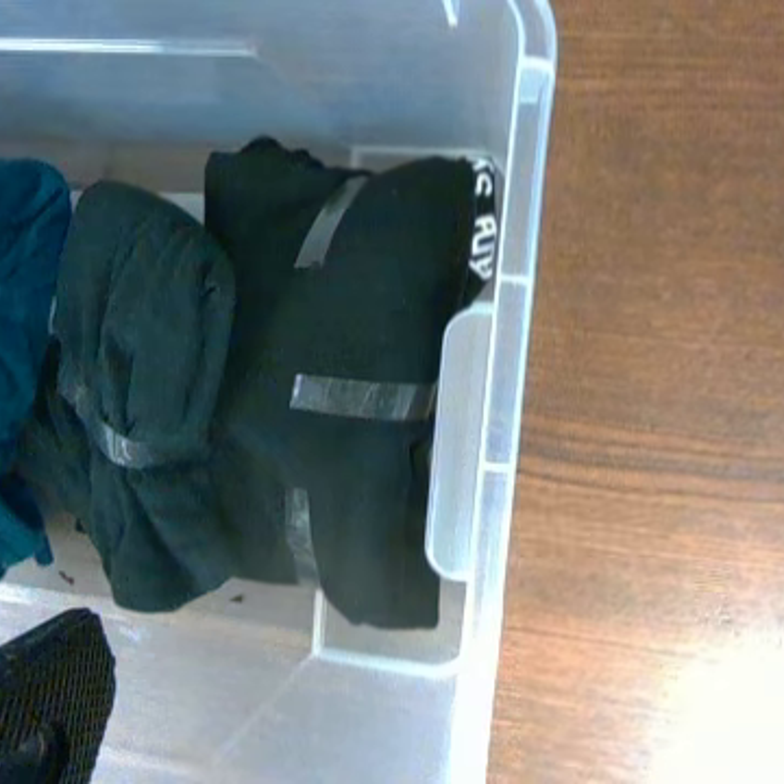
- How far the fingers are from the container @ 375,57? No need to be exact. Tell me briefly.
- roughly 20 cm
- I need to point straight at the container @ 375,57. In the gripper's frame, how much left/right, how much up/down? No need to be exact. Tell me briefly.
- Shift 2 cm to the left and 7 cm up.
